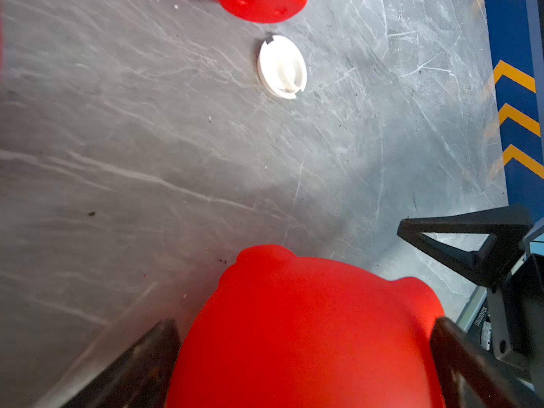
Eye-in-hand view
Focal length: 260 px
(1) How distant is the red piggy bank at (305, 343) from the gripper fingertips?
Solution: 20 millimeters away.
